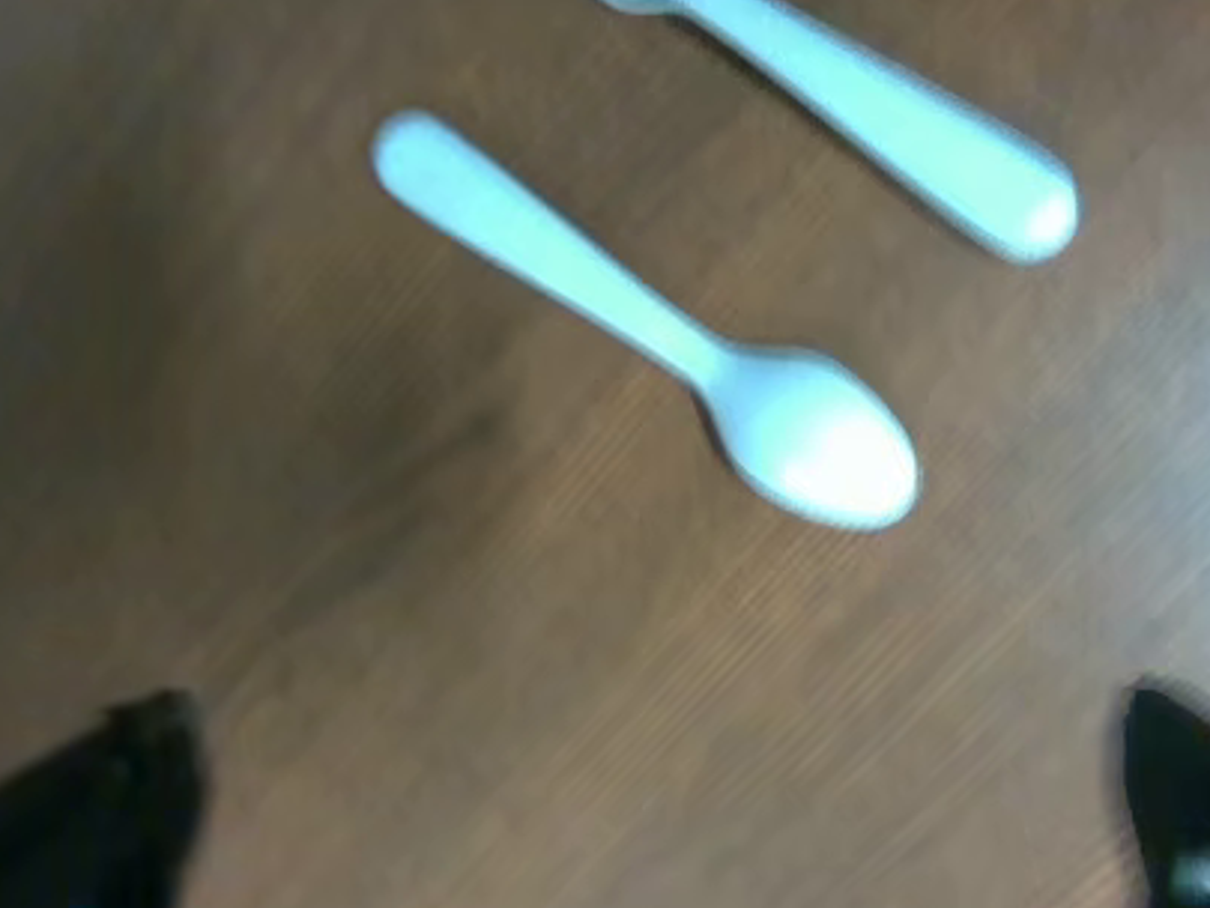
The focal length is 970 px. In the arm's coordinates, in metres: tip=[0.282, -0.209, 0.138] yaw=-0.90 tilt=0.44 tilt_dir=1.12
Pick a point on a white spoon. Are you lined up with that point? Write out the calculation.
White spoon: pixel (811, 434)
Going straight down, the gripper lands at: (755, 510)
Offset right in the image ≈ 0.013 m
Offset up in the image ≈ 0.019 m
Image right, in the arm's axes = (cos(yaw), sin(yaw)) = (cos(-0.90), sin(-0.90)) = (0.622, -0.783)
Image up, in the arm's axes = (-sin(yaw), cos(yaw)) = (0.783, 0.622)
Move = offset right × image right + offset up × image up = 0.013 × (0.622, -0.783) + 0.019 × (0.783, 0.622) = (0.023, 0.002) m
New position = tip + move = (0.282, -0.209) + (0.023, 0.002) = (0.305, -0.207) m
Distance to move = √(0.023² + 0.002²) = 0.023 m
Lined up (within 0.02 m)? 0.023 ≥ 0.02, so no
